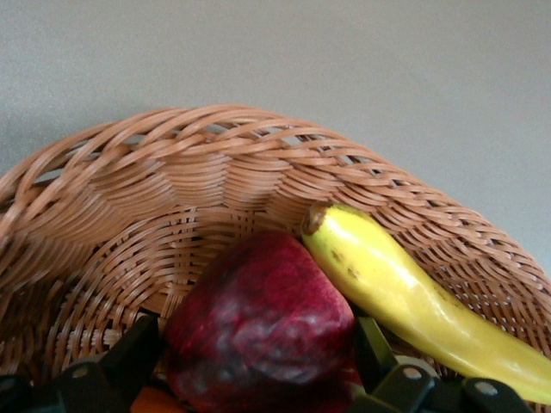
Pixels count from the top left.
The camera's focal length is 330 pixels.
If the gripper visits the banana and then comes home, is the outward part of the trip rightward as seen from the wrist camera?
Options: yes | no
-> yes
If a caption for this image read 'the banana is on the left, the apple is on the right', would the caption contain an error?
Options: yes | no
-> yes
